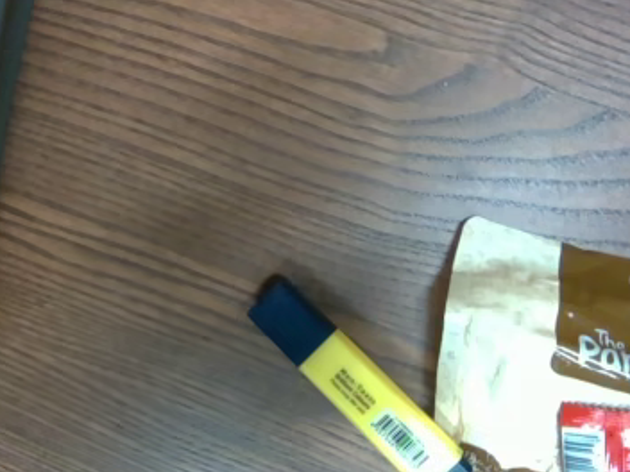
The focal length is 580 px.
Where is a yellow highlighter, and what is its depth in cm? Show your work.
Pixel: (401, 429)
Edges: (339, 408), (378, 368)
Size in pixels = √((378 − 339)² + (408 − 368)²) = 56 px
Actual size ≈ 2.4 cm
Distance = focal length × actual size / size in pixels = 580 × 2.4 / 56 = 24.9 cm
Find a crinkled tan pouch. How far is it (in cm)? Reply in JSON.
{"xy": [587, 328], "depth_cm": 23.0}
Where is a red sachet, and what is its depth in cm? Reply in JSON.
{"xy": [607, 435], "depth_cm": 23.1}
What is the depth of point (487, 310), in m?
0.24
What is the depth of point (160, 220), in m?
0.27
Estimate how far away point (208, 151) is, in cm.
26.2
